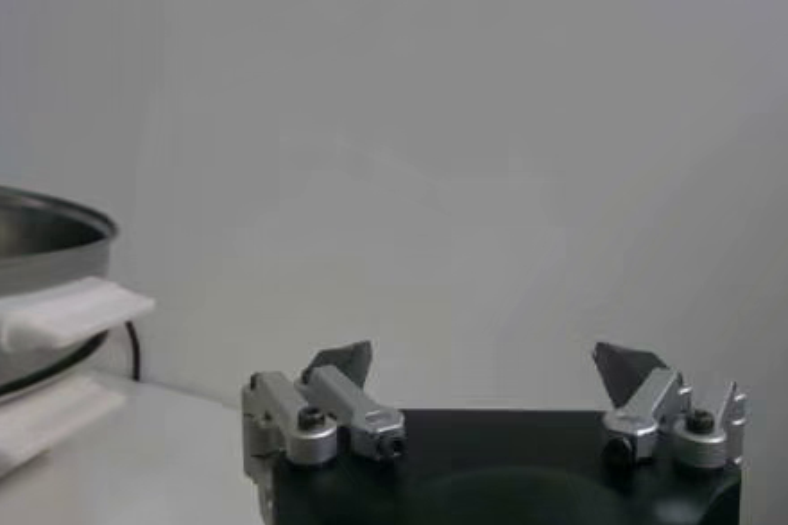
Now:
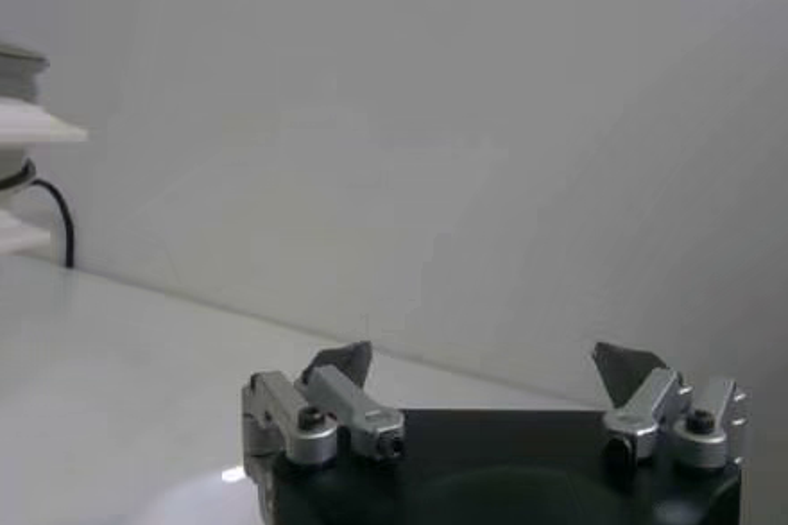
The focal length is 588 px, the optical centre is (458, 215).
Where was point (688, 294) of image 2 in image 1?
[733, 376]
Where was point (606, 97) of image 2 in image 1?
[633, 190]
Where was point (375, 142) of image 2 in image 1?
[413, 246]
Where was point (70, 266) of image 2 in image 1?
[137, 379]
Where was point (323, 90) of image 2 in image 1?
[360, 200]
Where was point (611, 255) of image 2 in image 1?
[652, 341]
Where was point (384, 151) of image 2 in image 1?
[422, 254]
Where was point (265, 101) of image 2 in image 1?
[308, 214]
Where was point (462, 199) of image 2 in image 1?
[501, 296]
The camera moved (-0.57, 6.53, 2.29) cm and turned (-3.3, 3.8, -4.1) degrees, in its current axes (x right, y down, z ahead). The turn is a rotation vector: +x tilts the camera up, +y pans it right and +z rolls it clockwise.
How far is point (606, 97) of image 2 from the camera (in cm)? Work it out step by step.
Match in image 1: (633, 190)
Lens distortion: small
With the camera's turn undone = (633, 190) rotated by (3.3, -3.8, 4.1) degrees = (594, 168)
Disparity in y = 168 - 97 = 71 px
Pixels from centre = 168 - 215 = -47 px
Depth = (focal length * move down - pixels from centre * move ahead) / disparity = (588 * 6.53 - (-47) * 2.29) / 71 = (3839.64 - (-107.63)) / 71 = 3947.27 / 71 = 55.6 cm
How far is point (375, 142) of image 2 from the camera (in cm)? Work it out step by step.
Match in image 1: (413, 246)
Lens distortion: small
With the camera's turn undone = (413, 246) rotated by (3.3, -3.8, 4.1) degrees = (373, 208)
Disparity in y = 208 - 142 = 66 px
Pixels from centre = 208 - 215 = -7 px
Depth = (focal length * move down - pixels from centre * move ahead) / disparity = (588 * 6.53 - (-7) * 2.29) / 66 = (3839.64 - (-16.03)) / 66 = 3855.67 / 66 = 58.4 cm
